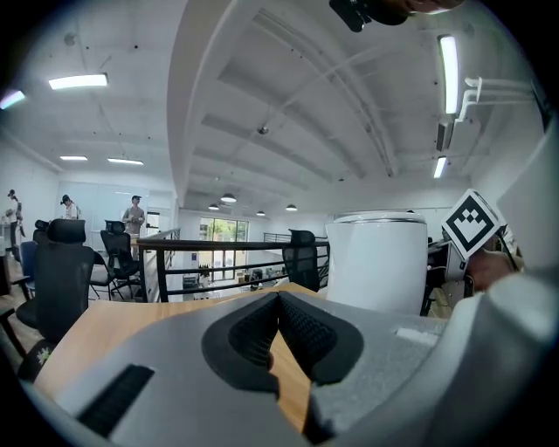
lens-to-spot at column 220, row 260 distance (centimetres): 737
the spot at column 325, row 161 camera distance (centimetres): 427
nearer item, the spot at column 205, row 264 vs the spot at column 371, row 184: spot at column 371, row 184
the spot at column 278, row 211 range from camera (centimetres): 711
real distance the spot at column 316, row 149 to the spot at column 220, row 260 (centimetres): 746
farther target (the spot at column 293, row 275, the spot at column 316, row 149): spot at column 316, row 149
